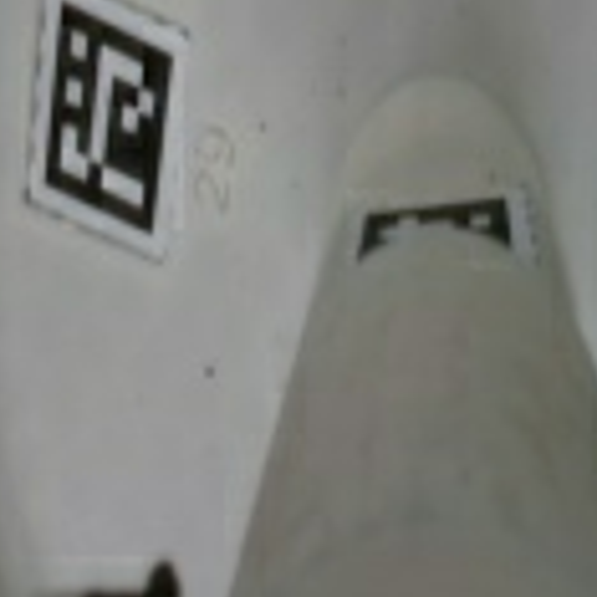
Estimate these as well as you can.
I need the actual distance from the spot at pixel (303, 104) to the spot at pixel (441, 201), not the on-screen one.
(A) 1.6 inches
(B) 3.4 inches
(A)
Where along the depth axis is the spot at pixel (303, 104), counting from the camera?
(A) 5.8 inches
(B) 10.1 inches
(A)
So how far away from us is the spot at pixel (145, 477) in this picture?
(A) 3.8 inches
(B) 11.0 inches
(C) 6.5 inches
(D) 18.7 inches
(C)
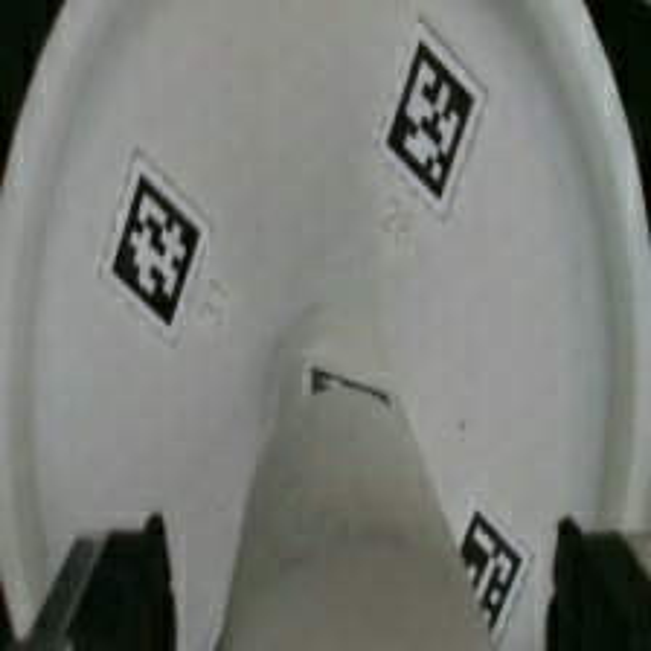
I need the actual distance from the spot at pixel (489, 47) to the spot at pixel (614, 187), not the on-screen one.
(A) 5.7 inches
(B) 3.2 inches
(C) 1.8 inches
(C)
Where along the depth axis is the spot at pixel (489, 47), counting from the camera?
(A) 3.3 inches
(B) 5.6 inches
(B)
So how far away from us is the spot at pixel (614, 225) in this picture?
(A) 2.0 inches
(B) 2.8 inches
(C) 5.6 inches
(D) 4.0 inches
(C)
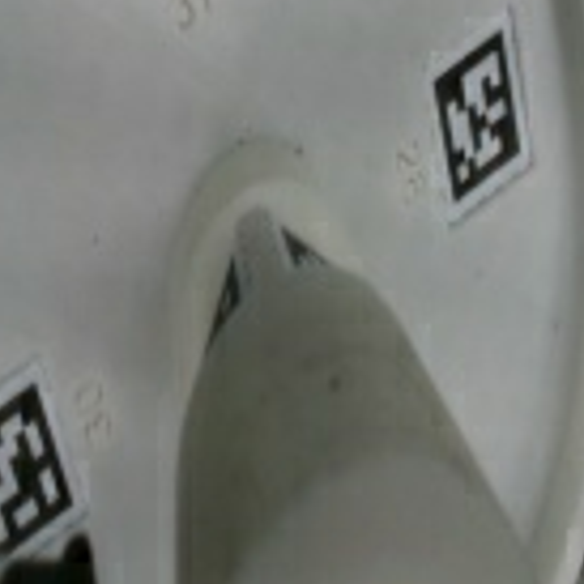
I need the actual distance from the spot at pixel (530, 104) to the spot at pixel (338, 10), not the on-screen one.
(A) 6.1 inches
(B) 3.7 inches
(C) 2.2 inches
(C)
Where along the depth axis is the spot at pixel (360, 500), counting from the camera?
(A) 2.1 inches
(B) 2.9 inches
(B)
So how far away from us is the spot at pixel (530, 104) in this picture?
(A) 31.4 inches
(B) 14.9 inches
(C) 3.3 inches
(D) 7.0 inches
(D)
